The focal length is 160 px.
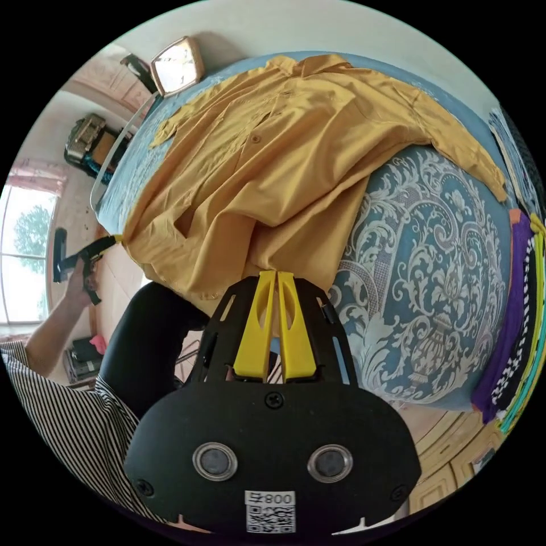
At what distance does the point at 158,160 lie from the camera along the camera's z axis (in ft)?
1.303

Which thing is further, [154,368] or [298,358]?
[154,368]

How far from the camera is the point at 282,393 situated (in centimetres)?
4.6

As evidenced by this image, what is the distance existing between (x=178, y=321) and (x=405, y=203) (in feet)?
1.790

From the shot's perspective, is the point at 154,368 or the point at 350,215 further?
the point at 154,368

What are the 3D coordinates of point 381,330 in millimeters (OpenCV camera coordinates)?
(157, 80, 198)

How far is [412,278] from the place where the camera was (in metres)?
0.189

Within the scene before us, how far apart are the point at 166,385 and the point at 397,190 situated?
2.107ft

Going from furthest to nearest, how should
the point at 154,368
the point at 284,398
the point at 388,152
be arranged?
the point at 154,368, the point at 388,152, the point at 284,398

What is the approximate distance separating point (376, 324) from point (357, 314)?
1.33 inches

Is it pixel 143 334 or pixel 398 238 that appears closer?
pixel 398 238

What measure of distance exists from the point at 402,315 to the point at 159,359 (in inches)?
20.06

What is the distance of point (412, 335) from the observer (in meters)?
0.183

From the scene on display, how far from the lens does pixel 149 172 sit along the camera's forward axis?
408 mm

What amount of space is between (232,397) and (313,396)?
2.8cm

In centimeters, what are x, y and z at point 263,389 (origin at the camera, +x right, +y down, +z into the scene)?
(-0.4, 3.9, 4.7)

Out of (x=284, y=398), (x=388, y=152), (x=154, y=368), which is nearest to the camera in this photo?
(x=284, y=398)

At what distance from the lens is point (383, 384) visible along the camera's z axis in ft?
0.618

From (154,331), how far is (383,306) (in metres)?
0.475

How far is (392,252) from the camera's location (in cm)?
20.1

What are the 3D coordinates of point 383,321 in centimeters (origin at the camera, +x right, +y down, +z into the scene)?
(15.9, 6.6, 19.8)

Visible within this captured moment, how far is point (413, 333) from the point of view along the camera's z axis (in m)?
0.182

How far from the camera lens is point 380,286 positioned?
204 millimetres
